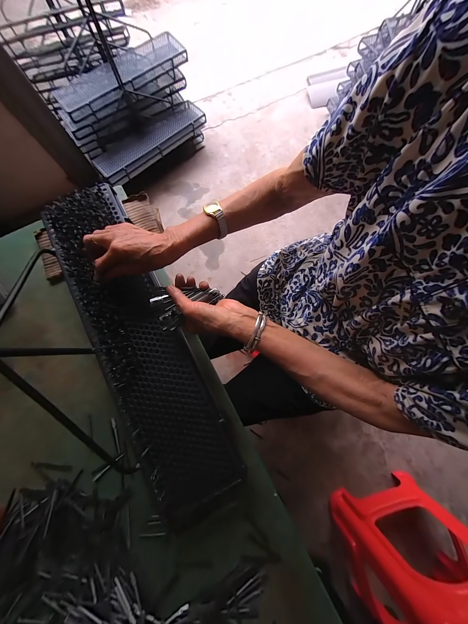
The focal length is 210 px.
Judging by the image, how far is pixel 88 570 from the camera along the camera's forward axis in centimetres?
35.0

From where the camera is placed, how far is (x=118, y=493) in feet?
1.23

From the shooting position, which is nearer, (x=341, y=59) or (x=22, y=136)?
(x=22, y=136)

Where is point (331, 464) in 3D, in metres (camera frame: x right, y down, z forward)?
(0.426, 0.664, 0.909)

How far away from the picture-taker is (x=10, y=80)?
2.443ft

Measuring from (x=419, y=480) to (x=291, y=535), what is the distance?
0.94 m

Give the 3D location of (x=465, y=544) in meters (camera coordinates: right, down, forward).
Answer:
(0.696, 0.699, 0.628)

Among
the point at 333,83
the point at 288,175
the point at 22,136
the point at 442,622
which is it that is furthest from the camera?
the point at 333,83

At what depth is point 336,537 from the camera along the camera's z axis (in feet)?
3.16

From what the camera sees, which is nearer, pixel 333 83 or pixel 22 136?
pixel 22 136

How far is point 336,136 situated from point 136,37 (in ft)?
5.17

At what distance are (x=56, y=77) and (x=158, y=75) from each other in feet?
1.82

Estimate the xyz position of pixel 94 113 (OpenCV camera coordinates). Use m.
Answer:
(-0.651, -0.924, 0.971)

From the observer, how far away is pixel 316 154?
25.5cm

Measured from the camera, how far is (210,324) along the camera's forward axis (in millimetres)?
289

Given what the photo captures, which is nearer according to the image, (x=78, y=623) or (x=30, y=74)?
(x=78, y=623)

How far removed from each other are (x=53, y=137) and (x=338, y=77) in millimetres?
1680

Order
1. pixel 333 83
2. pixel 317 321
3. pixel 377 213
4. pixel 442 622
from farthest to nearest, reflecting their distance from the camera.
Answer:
1. pixel 333 83
2. pixel 442 622
3. pixel 317 321
4. pixel 377 213

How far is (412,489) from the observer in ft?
2.71

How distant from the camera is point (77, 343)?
43.4 centimetres

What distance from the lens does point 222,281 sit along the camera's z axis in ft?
3.43

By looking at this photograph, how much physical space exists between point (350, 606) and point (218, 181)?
2.02 metres
